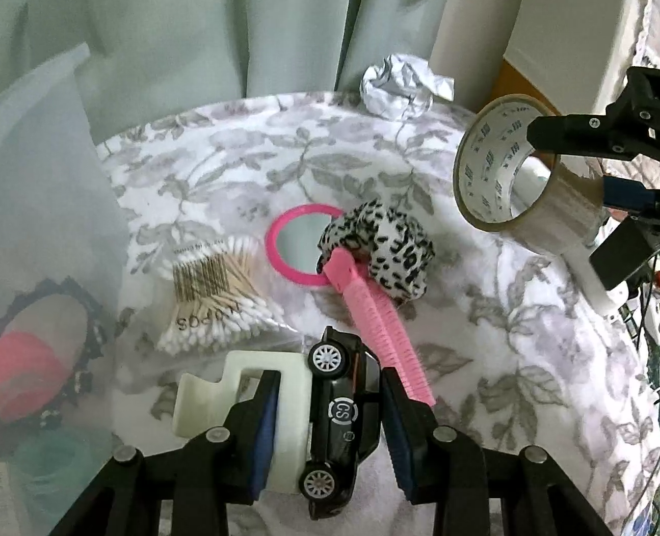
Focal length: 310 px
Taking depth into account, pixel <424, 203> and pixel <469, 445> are 22.2 centimeters apart.
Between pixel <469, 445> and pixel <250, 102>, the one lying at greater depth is pixel <250, 102>.
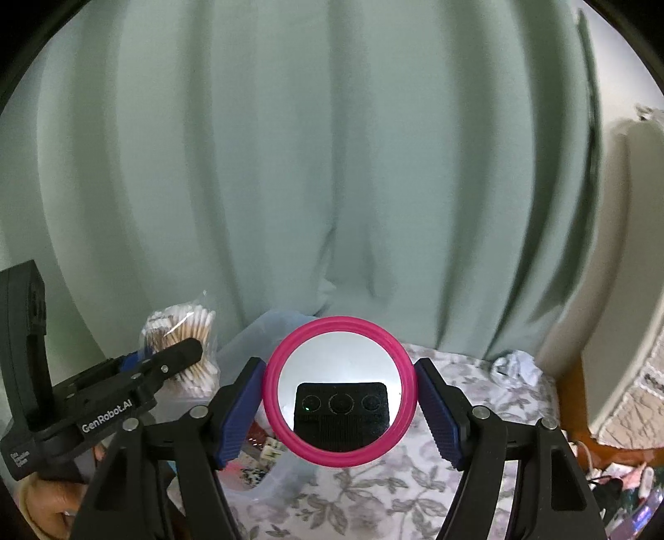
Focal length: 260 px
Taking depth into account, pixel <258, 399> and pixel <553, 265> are 43.2 centimeters apart.
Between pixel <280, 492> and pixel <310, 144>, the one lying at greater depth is pixel <310, 144>.
